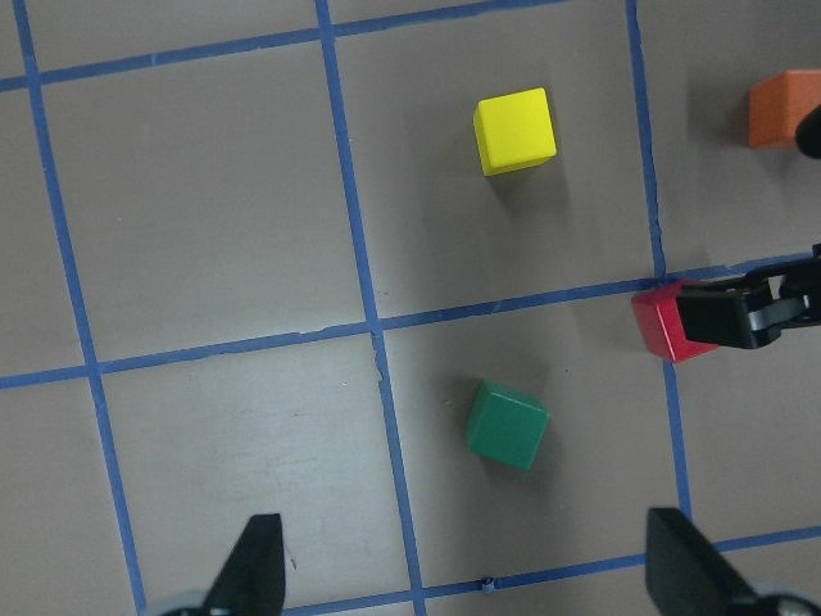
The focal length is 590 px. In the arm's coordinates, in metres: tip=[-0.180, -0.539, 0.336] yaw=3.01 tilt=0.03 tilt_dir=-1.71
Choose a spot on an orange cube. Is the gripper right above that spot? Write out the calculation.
Orange cube: pixel (783, 99)
Where the gripper would land: (429, 346)
Gap right in the image: about 0.264 m
Gap up in the image: about 0.188 m
Image right, in the arm's axes = (cos(yaw), sin(yaw)) = (cos(3.01), sin(3.01)) = (-0.991, 0.131)
Image up, in the arm's axes = (-sin(yaw), cos(yaw)) = (-0.131, -0.991)
Move = gap right * image right + gap up * image up = 0.264 * (-0.991, 0.131) + 0.188 * (-0.131, -0.991) = (-0.286, -0.152) m
Goal = tip + move = (-0.180, -0.539) + (-0.286, -0.152) = (-0.466, -0.691) m
Distance to move = sqrt((-0.286)^2 + (-0.152)^2) = 0.324 m
Lined up (within 0.02 m)? 0.324 >= 0.02, so no
